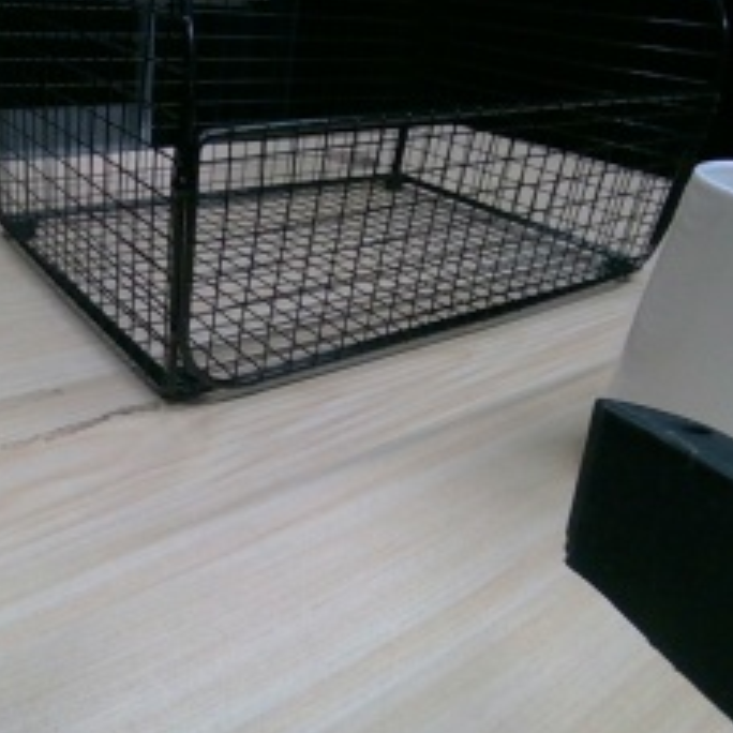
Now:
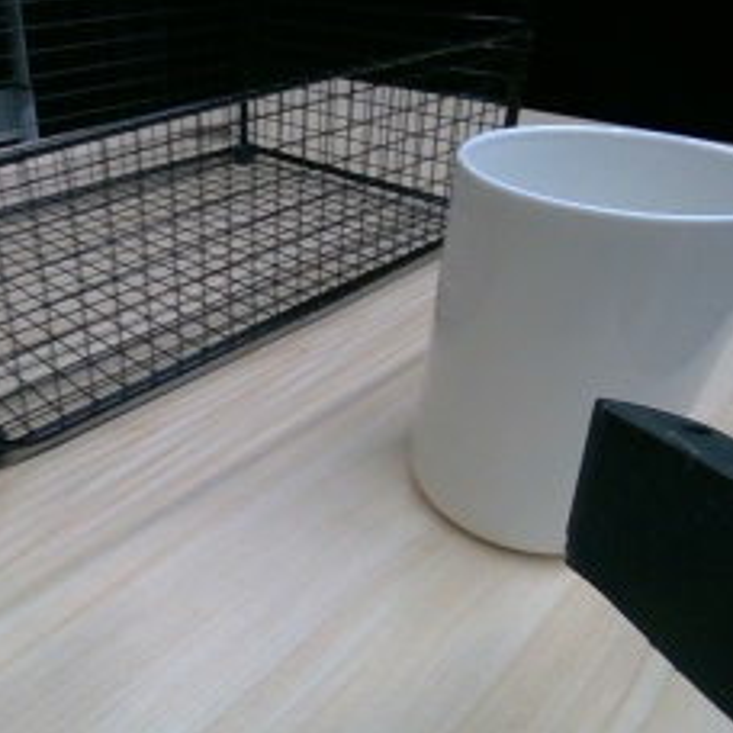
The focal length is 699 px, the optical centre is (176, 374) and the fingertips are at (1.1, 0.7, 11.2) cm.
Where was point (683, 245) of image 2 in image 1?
out of view
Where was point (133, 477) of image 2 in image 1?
[324, 429]
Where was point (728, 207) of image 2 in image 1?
out of view
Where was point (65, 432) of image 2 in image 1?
[261, 383]
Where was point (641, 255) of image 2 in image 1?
out of view
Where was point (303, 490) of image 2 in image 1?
[479, 464]
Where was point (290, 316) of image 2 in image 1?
[457, 322]
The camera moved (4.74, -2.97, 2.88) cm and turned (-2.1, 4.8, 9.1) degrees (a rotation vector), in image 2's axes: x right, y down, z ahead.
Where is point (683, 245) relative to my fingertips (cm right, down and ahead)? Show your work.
Same point in image 1: out of view, so can't triangulate
Depth ~ 13.7 cm
Right of the camera ~ 10.1 cm
Down from the camera ~ -2.6 cm
From the fingertips = (right, down, depth) - fingertips = (10.1, -2.6, 13.7) - (1.1, 0.7, 11.2) = (9.0, -3.3, 2.5) cm
Between the fingers? no
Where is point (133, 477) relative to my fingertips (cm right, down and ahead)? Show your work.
Same point in image 1: (324, 429)
Lens distortion: small
Corrected for the turn = (324, 429) rotated by (2.1, -4.8, -9.1) degrees = (268, 384)
Disparity in x = 268 - 133 = 135 px
Pixels from centre = 268 - 176 = 92 px
Depth = (focal length * move right - pixels from centre * move ahead) / disparity = (699 * 4.74 - 92 * 2.88) / 135 = (3313.26 - 264.96) / 135 = 3048.3 / 135 = 22.6 cm
Right of the camera = (x - centre x) * depth / focal length = (133 - 176) * 22.6 / 699 = -1.4 cm
Down from the camera = (y - centre y) * depth / focal length = (477 - 374) * 22.6 / 699 = 3.3 cm
From the fingertips = (right, down, depth) - fingertips = (-1.4, 3.3, 22.6) - (1.1, 0.7, 11.2) = (-2.5, 2.6, 11.4) cm
Between the fingers? no
